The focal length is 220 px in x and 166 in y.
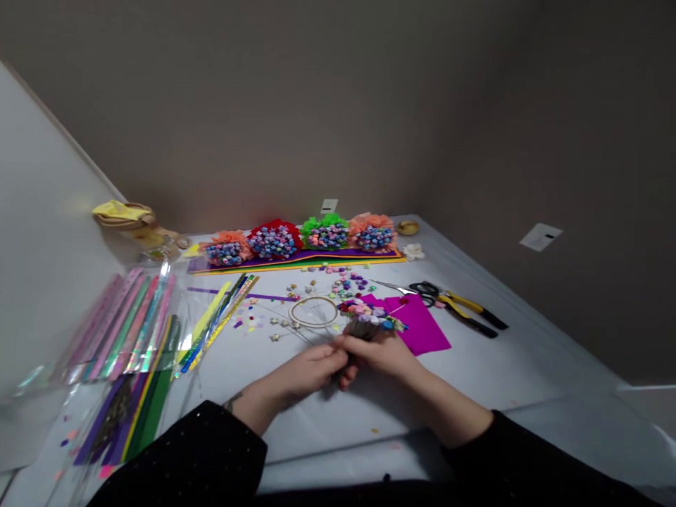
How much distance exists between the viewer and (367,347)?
28.6 cm

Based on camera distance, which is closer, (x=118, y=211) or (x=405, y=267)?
(x=118, y=211)

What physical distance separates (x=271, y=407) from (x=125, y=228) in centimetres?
45.7

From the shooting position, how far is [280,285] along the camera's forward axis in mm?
463

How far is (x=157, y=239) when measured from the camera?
435 mm

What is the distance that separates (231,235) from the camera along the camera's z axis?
1.495 ft

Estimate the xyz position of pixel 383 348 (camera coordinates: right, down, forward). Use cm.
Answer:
(5.5, 15.8, 29.1)

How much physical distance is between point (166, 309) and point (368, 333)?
0.369 meters

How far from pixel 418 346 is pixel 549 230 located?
0.352 m

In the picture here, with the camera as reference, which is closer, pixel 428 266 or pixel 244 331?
pixel 244 331

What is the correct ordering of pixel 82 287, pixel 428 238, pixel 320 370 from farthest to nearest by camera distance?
pixel 428 238 > pixel 82 287 > pixel 320 370

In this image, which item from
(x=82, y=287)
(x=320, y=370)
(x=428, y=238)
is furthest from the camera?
(x=428, y=238)

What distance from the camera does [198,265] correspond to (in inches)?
16.89

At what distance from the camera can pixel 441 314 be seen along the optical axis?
17.72 inches

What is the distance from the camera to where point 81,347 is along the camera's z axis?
0.988 ft

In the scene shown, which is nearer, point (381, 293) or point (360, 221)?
point (381, 293)

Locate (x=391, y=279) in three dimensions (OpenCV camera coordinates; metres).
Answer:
(0.114, 0.077, 0.515)

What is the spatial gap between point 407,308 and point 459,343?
0.340 feet

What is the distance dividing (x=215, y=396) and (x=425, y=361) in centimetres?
32.9

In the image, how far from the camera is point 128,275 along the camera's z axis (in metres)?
0.423

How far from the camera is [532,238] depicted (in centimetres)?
46.9

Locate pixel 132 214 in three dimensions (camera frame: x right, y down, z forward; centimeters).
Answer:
(-38.9, -9.9, 36.4)

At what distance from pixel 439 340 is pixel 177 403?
425 millimetres
